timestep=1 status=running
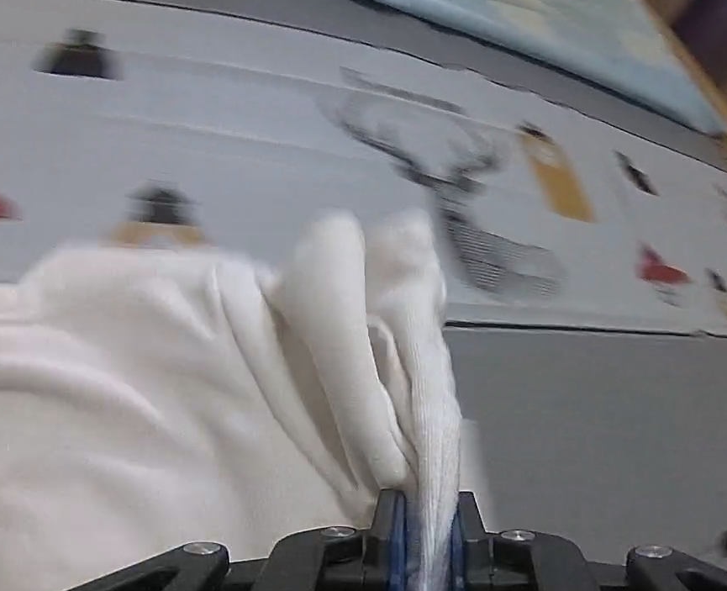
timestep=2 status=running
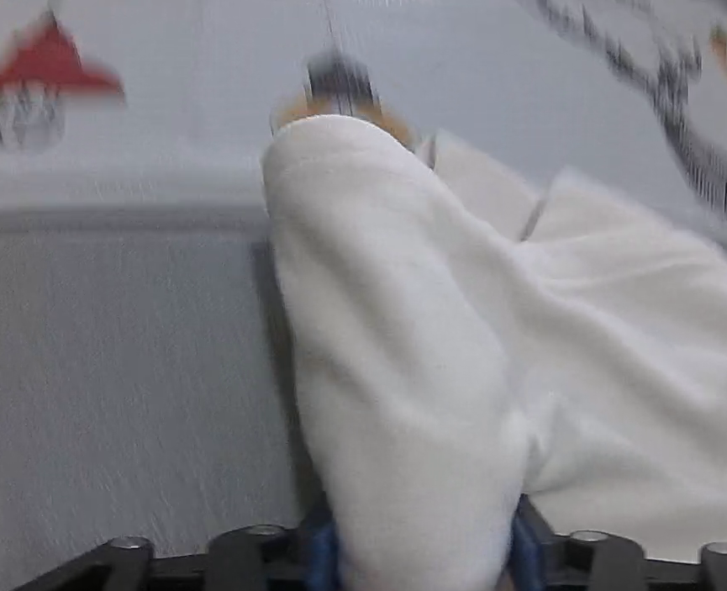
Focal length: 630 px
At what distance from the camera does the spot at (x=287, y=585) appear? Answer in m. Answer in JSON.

{"result_m": 0.091}

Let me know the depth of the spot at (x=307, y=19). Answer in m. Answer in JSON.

{"result_m": 0.282}

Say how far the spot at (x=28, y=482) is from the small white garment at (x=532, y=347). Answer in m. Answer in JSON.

{"result_m": 0.152}

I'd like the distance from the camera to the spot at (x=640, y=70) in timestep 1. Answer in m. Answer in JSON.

{"result_m": 0.899}

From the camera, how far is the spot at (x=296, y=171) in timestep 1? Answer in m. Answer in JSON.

{"result_m": 0.433}

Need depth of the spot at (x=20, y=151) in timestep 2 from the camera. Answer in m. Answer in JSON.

{"result_m": 0.199}

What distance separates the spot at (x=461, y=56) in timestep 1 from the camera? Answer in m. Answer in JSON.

{"result_m": 0.658}

